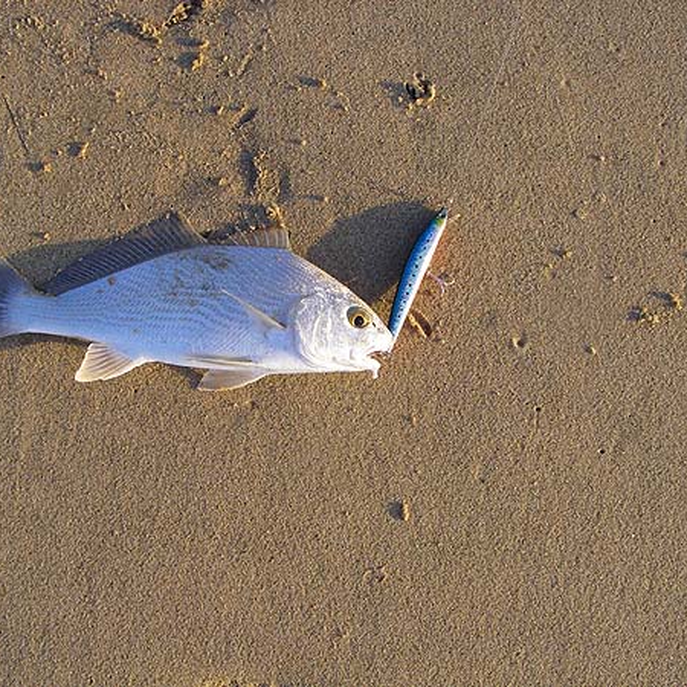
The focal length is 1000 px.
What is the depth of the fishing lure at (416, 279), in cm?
71.3
